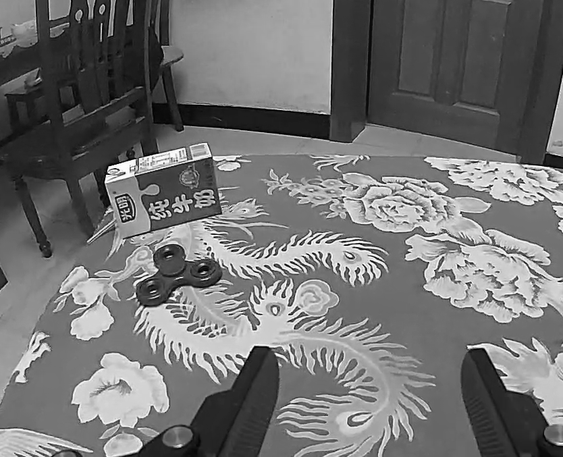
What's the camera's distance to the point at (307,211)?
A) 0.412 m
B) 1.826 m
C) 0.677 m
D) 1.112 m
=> A
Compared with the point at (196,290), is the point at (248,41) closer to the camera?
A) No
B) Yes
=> A
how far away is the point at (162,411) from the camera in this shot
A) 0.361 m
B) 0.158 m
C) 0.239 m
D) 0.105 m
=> C
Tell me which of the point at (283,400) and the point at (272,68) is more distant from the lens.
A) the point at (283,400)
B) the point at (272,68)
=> B
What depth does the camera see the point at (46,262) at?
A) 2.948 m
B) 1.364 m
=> B
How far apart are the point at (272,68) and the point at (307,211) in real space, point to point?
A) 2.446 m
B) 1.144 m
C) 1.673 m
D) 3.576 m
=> C
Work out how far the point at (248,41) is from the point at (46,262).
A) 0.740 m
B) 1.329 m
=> B
